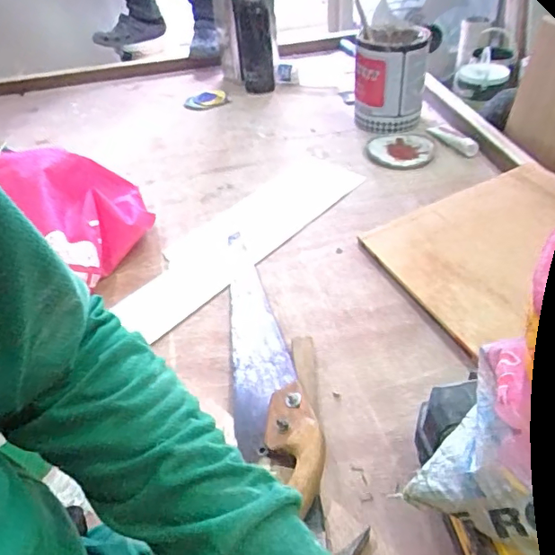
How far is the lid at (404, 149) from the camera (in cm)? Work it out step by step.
Opposite edges: (365, 152), (434, 152)
Actual size ≈ 16.0 cm
Apparent size = 434 − 365 = 69 px
Focal length ≈ 520 px
Distance = focal length × actual size ÷ apparent size = 520 × 16.0 ÷ 69 = 120.6 cm
